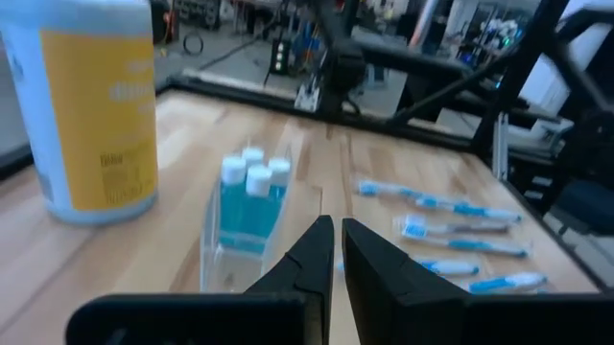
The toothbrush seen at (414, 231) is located 32.6 centimeters from the end effector's fingertips.
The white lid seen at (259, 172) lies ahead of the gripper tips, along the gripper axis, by 17.3 centimeters.
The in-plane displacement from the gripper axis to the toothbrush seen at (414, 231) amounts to 12.6 centimeters to the right and 15.4 centimeters down.
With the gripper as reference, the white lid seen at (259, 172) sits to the left.
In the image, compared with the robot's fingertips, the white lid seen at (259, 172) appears higher.
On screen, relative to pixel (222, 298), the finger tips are higher.
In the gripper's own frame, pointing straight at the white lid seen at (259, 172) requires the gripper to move down.
